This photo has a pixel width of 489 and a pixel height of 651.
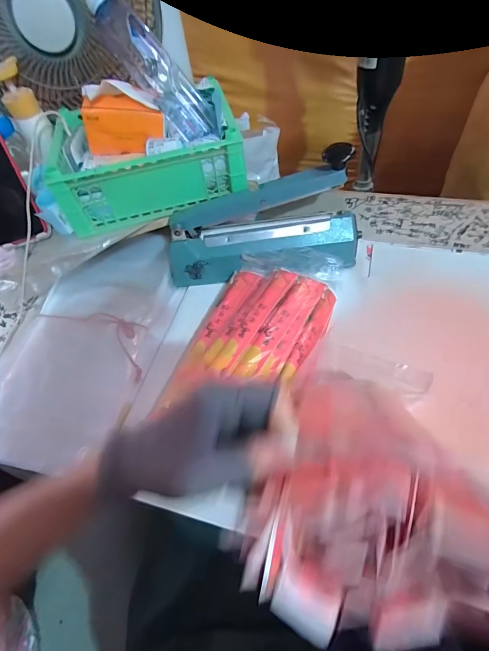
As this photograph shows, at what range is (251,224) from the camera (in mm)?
568

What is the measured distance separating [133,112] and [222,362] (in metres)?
0.405

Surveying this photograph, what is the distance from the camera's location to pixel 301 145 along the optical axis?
91.0 cm

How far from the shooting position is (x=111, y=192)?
0.524 meters

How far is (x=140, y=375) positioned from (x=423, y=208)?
510 mm

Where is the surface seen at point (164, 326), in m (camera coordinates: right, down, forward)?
(-0.128, 0.001, 0.563)

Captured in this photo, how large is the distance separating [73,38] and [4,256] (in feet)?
1.147

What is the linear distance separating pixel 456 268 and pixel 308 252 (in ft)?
0.829

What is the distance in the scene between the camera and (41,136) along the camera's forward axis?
55.1cm

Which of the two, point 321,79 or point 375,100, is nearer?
point 375,100

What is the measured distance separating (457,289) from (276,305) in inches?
11.89

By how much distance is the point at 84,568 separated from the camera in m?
0.810

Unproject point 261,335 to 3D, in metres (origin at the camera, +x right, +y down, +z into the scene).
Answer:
(0.022, 0.013, 0.476)

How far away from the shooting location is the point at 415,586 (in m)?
0.166

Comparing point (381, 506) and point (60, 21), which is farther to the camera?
point (60, 21)

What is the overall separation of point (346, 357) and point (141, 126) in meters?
0.468

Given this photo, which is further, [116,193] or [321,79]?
[321,79]

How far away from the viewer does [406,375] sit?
0.472 metres

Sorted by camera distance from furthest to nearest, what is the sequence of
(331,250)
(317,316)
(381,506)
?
1. (331,250)
2. (317,316)
3. (381,506)

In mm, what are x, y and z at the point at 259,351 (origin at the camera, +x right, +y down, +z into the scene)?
(20, 33, 461)

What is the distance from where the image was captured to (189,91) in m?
0.528

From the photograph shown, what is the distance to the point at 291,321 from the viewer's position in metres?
0.489

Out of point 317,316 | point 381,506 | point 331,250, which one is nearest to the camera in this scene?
point 381,506
